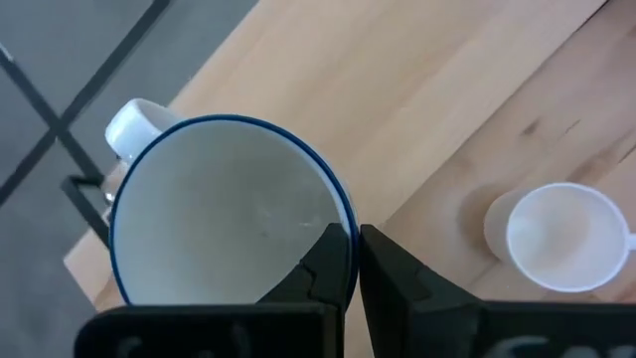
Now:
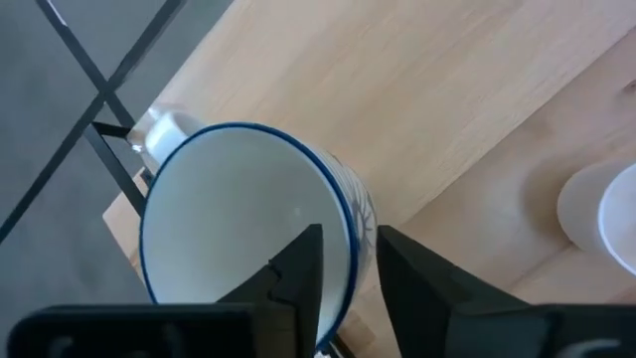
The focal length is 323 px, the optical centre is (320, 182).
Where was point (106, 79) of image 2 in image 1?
[59, 115]
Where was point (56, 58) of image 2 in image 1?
[0, 94]
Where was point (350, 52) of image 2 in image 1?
[301, 108]
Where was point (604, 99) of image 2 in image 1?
[512, 137]
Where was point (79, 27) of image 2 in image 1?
[29, 63]
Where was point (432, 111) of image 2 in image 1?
[370, 157]
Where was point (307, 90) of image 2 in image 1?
hidden
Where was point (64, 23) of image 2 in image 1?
[10, 58]
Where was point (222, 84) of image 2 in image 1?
hidden
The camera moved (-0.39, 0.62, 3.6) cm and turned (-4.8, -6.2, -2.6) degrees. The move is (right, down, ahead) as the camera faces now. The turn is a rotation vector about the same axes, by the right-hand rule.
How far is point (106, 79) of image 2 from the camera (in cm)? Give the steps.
In image 1: (59, 115)
Lens distortion: small
With the camera's turn undone = (59, 115) rotated by (4.8, 6.2, 2.6) degrees = (111, 82)
Disparity in x = 111 - 106 = 5 px, too small to triangulate
Depth ≈ 160.0 cm
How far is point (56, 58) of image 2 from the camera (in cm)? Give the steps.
In image 1: (0, 94)
Lens distortion: small
With the camera's turn undone = (0, 94) rotated by (4.8, 6.2, 2.6) degrees = (60, 61)
Disparity in x = 60 - 56 = 4 px, too small to triangulate
Depth ≈ 172.1 cm
